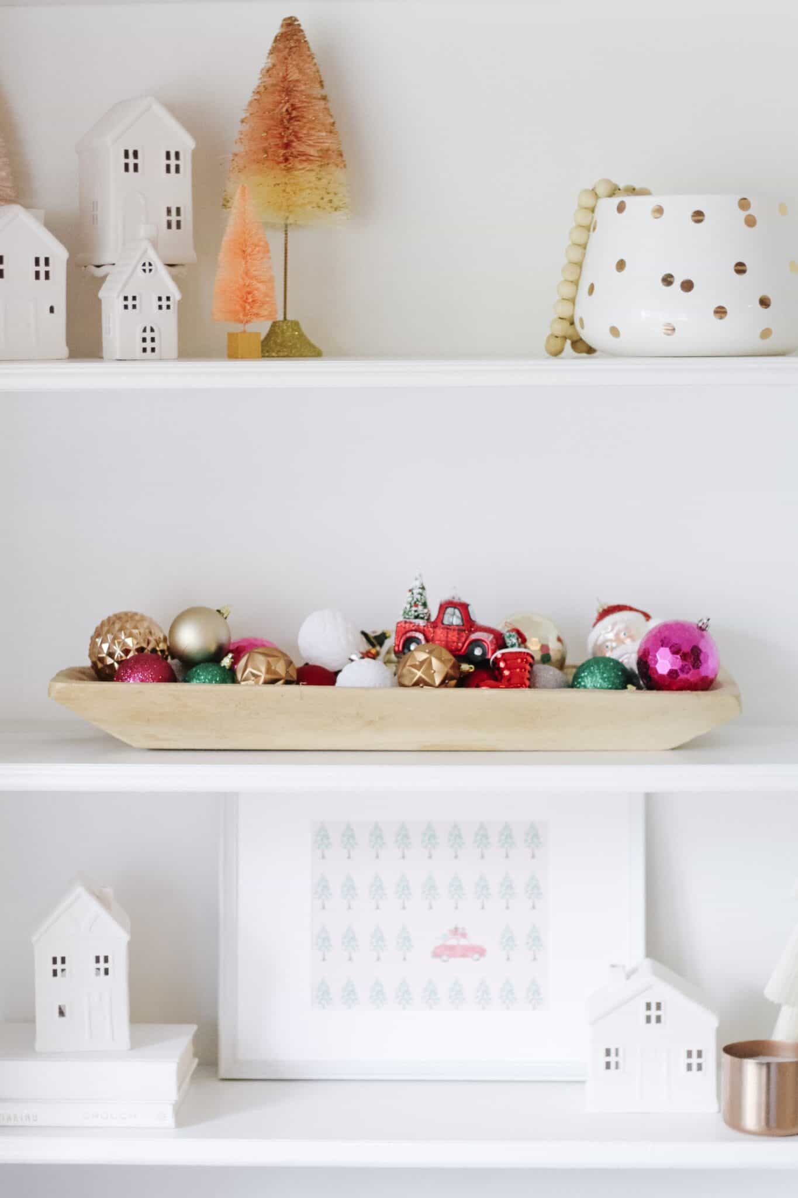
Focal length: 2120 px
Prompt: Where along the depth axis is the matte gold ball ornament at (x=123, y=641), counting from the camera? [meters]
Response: 1.963 meters

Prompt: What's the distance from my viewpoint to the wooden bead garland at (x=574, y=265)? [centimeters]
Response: 197.3 centimeters

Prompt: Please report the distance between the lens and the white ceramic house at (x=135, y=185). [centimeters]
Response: 197.0 centimeters

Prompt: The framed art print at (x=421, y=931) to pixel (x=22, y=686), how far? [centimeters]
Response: 46.7 centimeters

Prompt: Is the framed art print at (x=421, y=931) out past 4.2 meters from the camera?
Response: no

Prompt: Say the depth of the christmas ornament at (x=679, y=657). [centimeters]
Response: 191.0 centimeters

